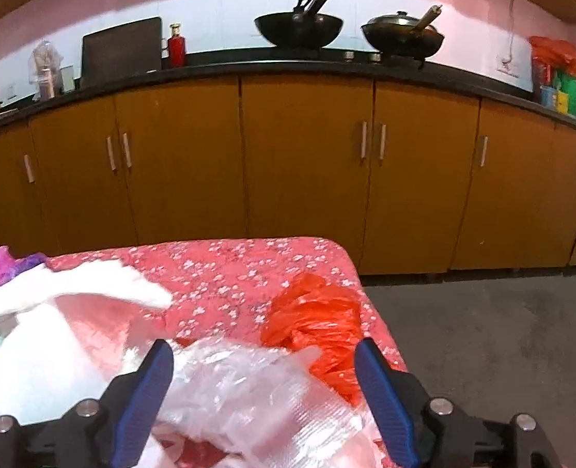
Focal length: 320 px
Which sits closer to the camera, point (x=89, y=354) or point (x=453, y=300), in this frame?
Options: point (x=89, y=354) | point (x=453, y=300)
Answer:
point (x=89, y=354)
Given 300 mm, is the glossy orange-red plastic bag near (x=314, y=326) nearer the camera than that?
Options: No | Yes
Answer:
Yes
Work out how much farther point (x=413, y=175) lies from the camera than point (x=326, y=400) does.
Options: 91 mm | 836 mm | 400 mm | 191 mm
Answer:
836 mm
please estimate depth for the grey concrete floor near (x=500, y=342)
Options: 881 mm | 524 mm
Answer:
881 mm
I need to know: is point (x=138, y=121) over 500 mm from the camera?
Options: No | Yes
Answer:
Yes
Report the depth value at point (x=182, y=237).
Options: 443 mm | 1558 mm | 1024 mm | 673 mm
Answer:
1024 mm
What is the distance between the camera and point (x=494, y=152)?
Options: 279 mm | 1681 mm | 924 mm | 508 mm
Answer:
924 mm
